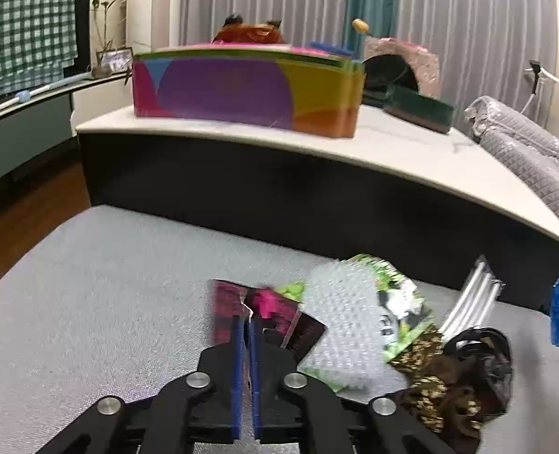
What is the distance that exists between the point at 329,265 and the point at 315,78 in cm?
15.5

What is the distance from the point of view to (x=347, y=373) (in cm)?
14.8

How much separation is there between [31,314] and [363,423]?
247 millimetres

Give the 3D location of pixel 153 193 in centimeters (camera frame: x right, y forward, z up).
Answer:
(-12.9, 27.4, 3.7)

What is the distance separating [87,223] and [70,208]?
79.8 cm

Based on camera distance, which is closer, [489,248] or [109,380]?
[109,380]

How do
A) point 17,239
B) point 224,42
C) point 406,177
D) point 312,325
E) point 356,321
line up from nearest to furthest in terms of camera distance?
point 312,325 → point 356,321 → point 406,177 → point 224,42 → point 17,239

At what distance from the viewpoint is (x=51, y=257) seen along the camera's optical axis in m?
0.217

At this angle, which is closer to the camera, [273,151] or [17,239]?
[273,151]

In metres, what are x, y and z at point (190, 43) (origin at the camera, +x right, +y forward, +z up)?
(-0.619, 1.761, 1.404)

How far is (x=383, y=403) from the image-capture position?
0.062 metres

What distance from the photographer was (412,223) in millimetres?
228

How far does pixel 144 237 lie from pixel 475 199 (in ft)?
1.008

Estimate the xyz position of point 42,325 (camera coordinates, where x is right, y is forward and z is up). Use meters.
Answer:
(-0.183, 0.156, -0.073)

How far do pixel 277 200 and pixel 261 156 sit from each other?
0.135 feet

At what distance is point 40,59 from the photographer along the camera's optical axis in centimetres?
77.9

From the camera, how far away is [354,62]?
0.721 feet

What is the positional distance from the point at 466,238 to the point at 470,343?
0.099m

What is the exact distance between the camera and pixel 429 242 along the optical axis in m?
0.232

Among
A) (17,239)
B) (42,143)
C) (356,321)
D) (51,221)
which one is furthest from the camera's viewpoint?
(42,143)

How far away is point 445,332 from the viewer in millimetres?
189

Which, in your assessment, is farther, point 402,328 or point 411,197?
point 411,197

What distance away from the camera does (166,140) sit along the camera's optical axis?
9.49 inches
